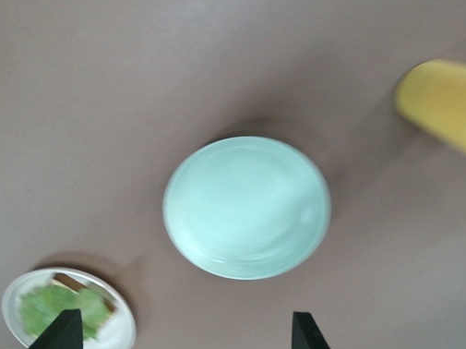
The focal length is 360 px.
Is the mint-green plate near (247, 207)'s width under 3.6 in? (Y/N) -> N
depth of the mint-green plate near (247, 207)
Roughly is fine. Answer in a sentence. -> Along the camera's viewing axis, the mint-green plate near (247, 207) is 46 cm out.
